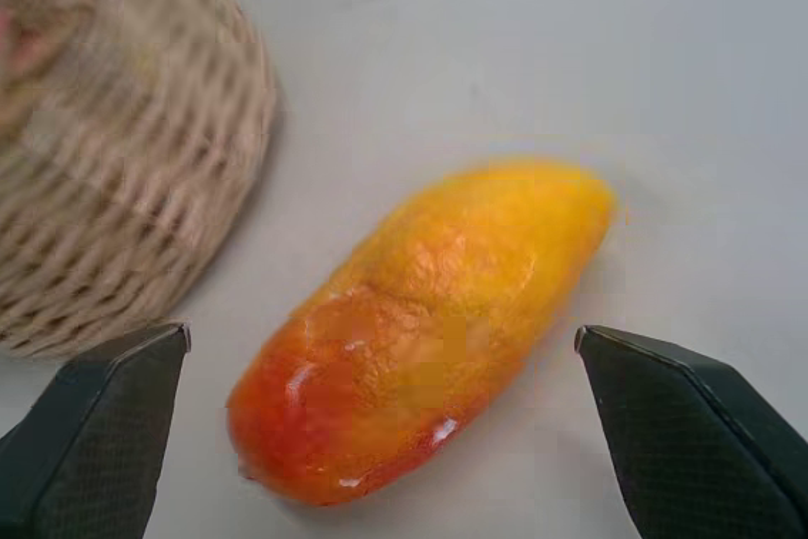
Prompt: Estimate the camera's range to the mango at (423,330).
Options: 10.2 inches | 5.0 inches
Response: 5.0 inches

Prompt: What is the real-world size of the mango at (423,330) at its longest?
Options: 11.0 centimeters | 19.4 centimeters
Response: 11.0 centimeters

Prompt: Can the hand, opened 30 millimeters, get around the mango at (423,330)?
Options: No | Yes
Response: No

